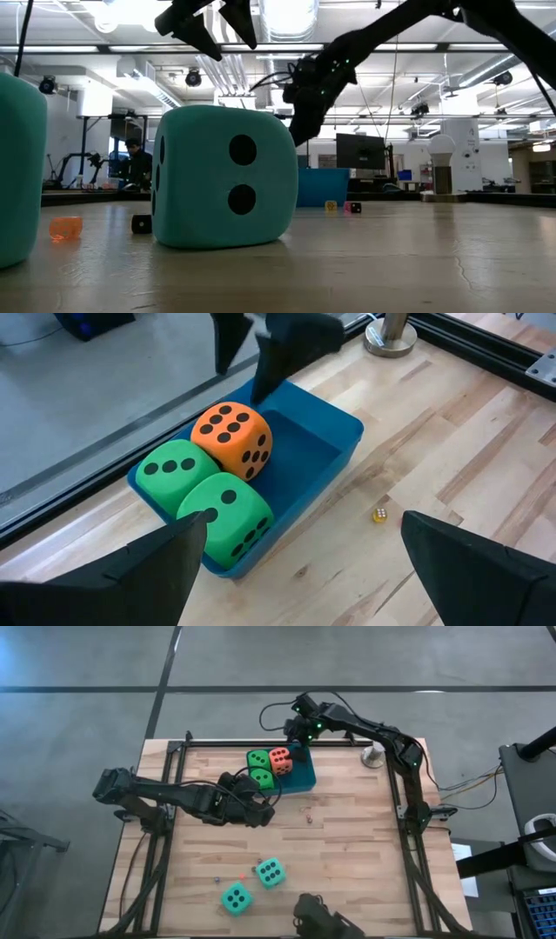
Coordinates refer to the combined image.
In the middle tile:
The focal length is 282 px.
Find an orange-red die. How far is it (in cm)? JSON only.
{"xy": [233, 441], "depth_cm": 33.5}
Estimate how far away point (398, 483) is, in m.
0.385
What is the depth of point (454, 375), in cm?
49.4
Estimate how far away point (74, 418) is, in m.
1.753
